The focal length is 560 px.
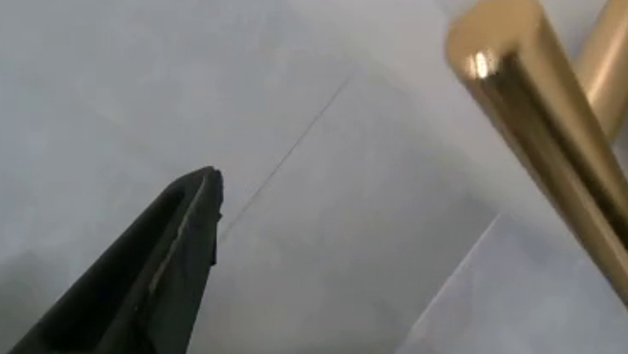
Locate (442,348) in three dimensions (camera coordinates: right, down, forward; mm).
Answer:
(205, 272, 856)

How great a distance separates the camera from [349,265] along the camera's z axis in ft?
2.403

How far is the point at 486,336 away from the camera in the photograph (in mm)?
807

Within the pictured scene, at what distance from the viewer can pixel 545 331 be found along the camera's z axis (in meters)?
0.742

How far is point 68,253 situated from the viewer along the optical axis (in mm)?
627

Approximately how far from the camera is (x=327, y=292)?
2.430 feet

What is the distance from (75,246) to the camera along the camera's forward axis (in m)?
0.625

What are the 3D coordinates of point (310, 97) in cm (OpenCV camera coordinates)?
(-0.1, -8.6, 60.9)

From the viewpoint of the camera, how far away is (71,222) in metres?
0.620

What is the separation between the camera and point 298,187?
653 millimetres

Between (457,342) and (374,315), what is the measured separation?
0.503 ft
